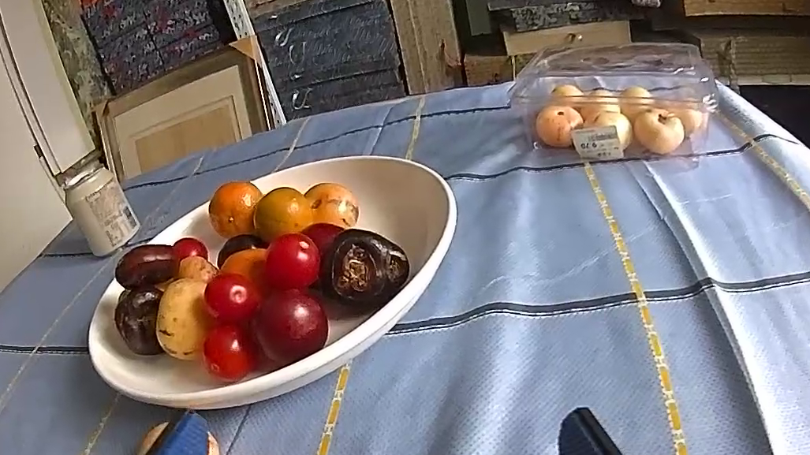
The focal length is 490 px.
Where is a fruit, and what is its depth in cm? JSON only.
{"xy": [291, 323], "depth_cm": 23.1}
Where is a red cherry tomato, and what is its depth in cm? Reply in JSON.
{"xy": [233, 298], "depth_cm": 23.9}
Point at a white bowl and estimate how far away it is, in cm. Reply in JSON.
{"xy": [405, 199], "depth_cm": 33.9}
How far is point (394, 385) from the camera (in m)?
0.233
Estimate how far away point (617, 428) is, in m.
0.179
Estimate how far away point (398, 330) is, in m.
0.263
